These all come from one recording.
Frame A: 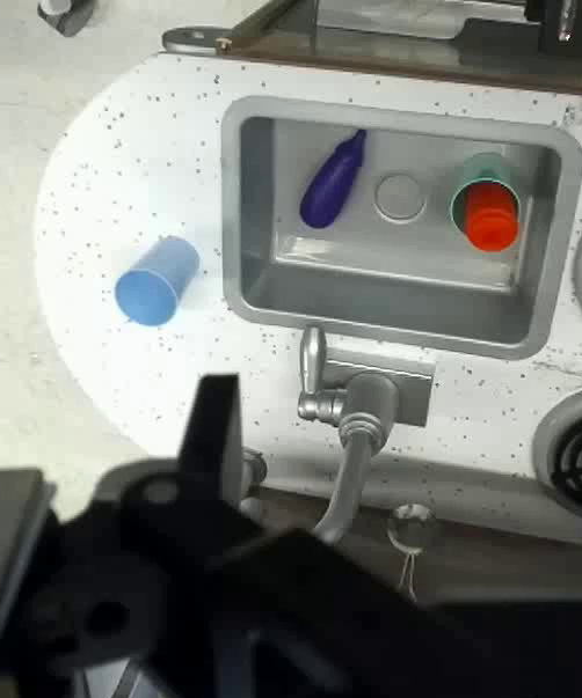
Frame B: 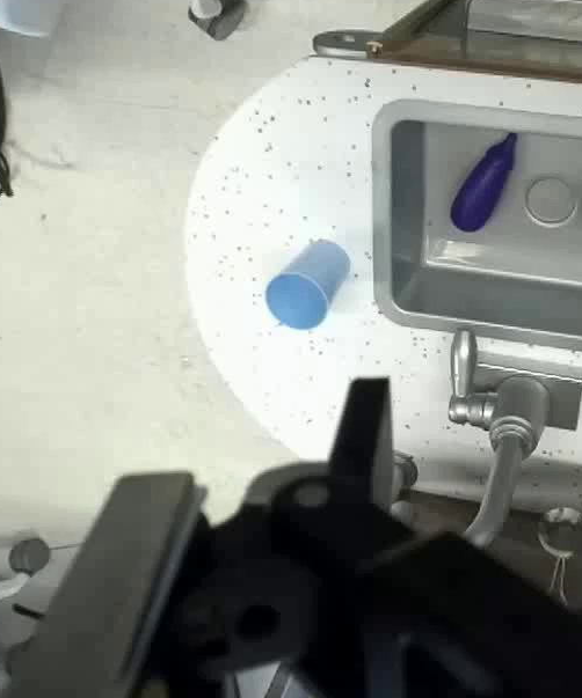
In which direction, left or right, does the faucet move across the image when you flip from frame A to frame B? right
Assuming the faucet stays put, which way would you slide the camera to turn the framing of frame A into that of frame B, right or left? left
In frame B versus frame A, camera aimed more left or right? left
